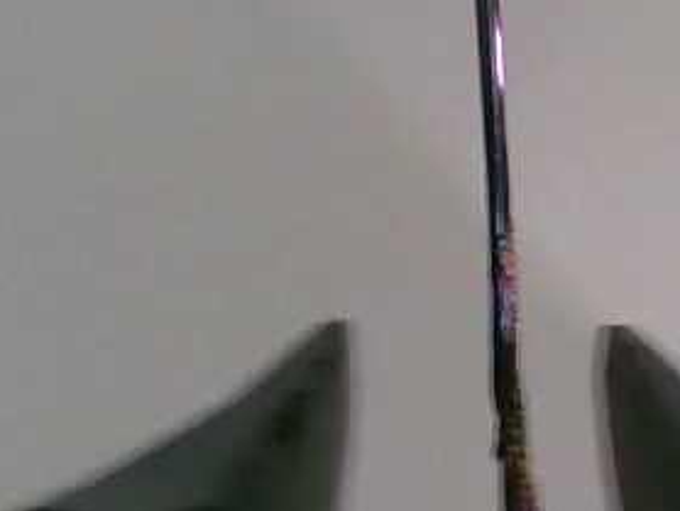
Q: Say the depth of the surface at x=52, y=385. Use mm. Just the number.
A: 719
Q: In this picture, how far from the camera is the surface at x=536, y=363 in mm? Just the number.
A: 718
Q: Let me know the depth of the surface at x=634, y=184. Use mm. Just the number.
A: 672
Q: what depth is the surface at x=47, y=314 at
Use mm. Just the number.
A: 701
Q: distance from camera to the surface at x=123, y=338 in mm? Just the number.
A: 708
